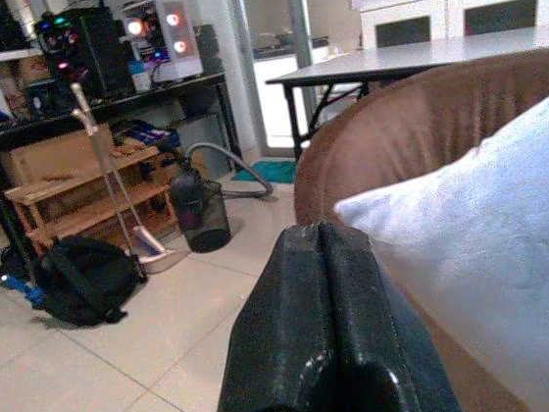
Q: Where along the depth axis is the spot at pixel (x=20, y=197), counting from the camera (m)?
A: 1.389 metres.
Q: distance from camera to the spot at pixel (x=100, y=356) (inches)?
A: 47.2 inches.
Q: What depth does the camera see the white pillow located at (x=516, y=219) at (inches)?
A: 8.2 inches.
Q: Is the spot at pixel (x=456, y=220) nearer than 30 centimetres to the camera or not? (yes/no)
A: Yes.
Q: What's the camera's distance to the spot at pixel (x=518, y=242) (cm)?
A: 20.3 centimetres.
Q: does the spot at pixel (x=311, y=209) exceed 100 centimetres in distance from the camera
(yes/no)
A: No.
